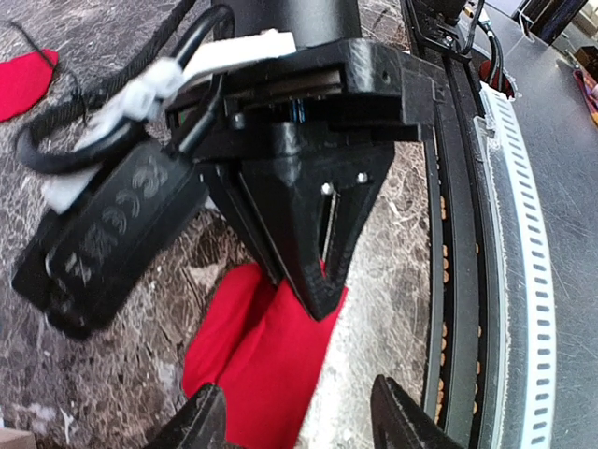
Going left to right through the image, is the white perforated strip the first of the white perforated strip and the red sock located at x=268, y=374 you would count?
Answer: no
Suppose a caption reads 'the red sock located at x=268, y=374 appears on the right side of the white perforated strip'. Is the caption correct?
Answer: no
